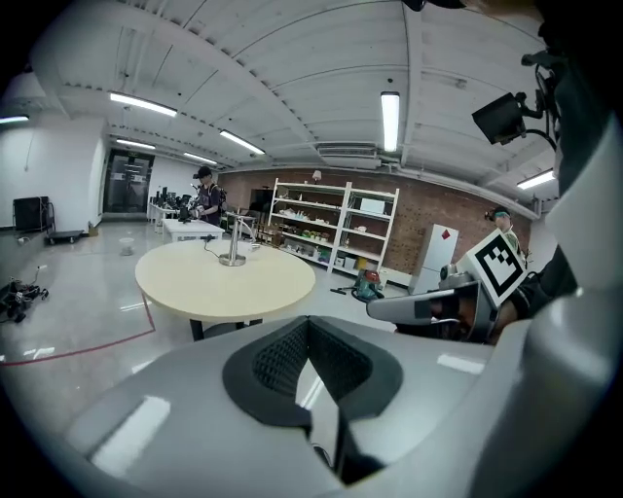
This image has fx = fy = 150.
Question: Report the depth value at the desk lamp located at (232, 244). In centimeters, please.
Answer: It's about 75.2 cm away.

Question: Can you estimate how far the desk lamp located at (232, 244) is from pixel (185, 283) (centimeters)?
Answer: I'd say 33.5 cm.

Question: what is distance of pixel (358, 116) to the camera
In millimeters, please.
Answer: That's 1850 mm.

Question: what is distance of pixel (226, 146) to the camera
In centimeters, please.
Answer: Its depth is about 381.5 cm.

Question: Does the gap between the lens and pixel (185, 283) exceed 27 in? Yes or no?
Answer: No

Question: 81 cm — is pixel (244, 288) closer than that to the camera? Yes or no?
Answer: Yes

